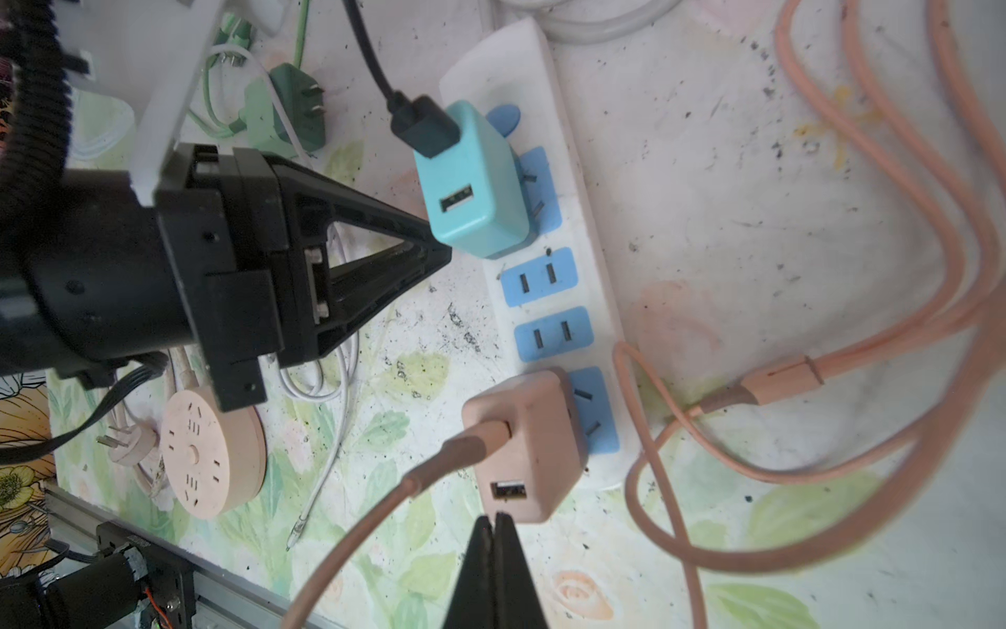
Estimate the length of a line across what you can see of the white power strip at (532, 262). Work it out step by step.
Real span: about 5.3 cm
Edges: (484, 274), (600, 246)
Span in the image = sqrt((600 - 484)^2 + (274 - 246)^2) = 119 px
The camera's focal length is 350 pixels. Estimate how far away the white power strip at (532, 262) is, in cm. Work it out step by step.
Distance from the camera = focal length * real span / span in the image = 350 * 5.3 / 119 = 15.6 cm
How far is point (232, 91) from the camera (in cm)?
28.0
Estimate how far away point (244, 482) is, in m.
0.278
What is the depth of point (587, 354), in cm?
14.7
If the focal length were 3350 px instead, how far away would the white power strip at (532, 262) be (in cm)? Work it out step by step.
Distance from the camera = focal length * real span / span in the image = 3350 * 5.3 / 119 = 149.2 cm
